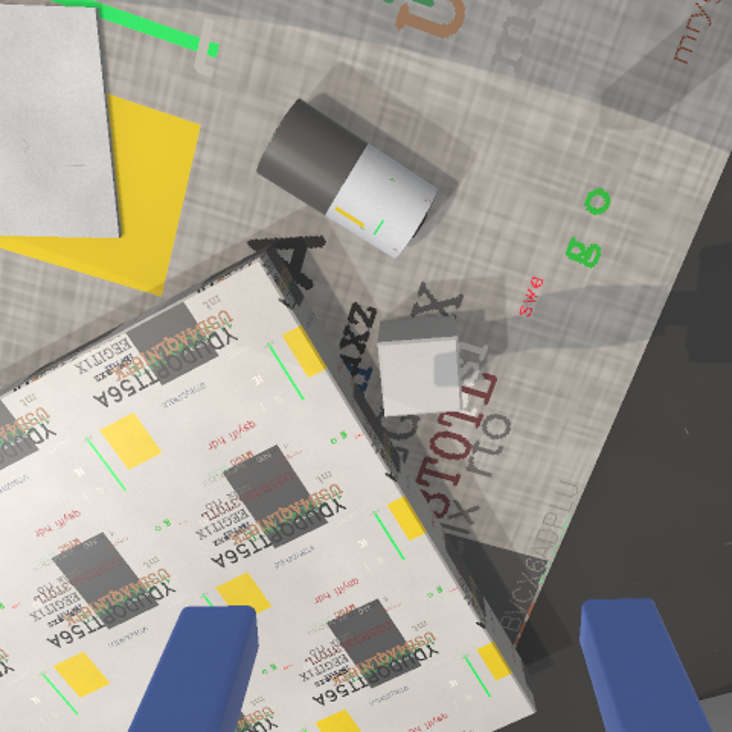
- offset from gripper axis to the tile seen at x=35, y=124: 0.118m left; 0.084m up.
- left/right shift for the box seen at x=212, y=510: 0.070m left.
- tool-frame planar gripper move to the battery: 0.020m left; 0.069m up.
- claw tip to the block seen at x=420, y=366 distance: 0.118m.
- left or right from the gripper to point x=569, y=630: Right.
